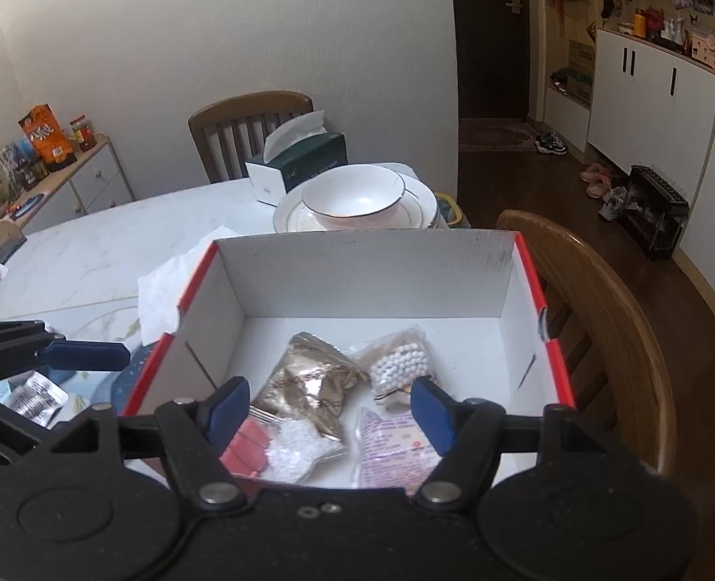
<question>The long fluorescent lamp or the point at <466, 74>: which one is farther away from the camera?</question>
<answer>I can't spot any long fluorescent lamp.</answer>
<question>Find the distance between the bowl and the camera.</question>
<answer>0.447 m.</answer>
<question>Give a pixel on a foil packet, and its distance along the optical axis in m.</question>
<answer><312, 381>, 0.292 m</answer>
